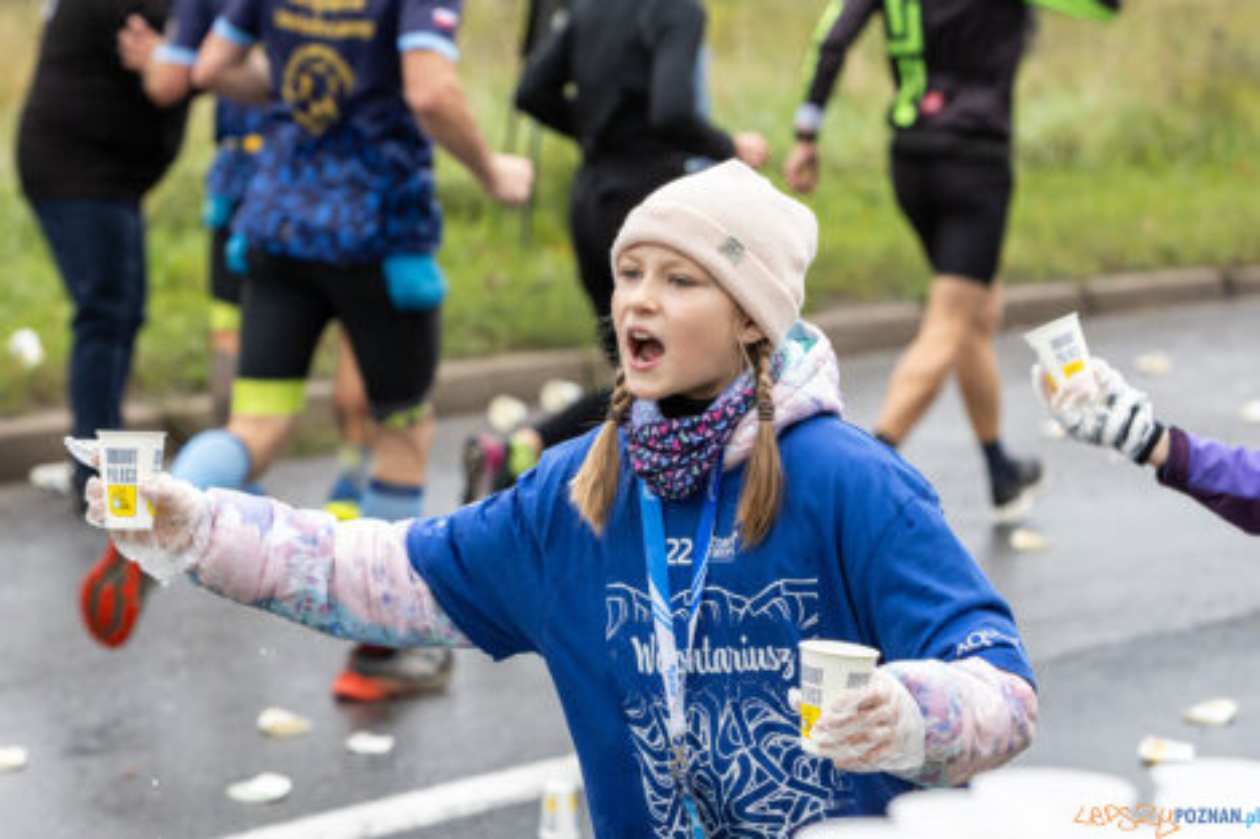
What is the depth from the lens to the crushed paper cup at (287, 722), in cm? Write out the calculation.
Edge pixels: (257, 716), (311, 729)
Physical size parallel to the image plane ≈ 13.5 cm
Size in pixels = √((311 − 257)² + (729 − 716)²) = 56 px
Focal length ≈ 3780 px
Distance from the camera = focal length × physical size / size in pixels = 3780 × 13.5 / 56 = 911.2 cm
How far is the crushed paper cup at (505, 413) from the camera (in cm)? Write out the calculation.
Edge pixels: (485, 413), (530, 413)
Physical size parallel to the image plane ≈ 16.5 cm
Size in pixels = 530 − 485 = 45 px
Distance from the camera = focal length × physical size / size in pixels = 3780 × 16.5 / 45 = 1386.0 cm
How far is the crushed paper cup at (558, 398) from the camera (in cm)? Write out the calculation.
Edge pixels: (538, 394), (582, 394)
Physical size parallel to the image plane ≈ 17.4 cm
Size in pixels = 582 − 538 = 44 px
Distance from the camera = focal length × physical size / size in pixels = 3780 × 17.4 / 44 = 1494.8 cm
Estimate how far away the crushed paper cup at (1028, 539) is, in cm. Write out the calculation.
Edge pixels: (1008, 539), (1048, 539)
Physical size parallel to the image plane ≈ 12.6 cm
Size in pixels = 1048 − 1008 = 40 px
Distance from the camera = focal length × physical size / size in pixels = 3780 × 12.6 / 40 = 1190.7 cm
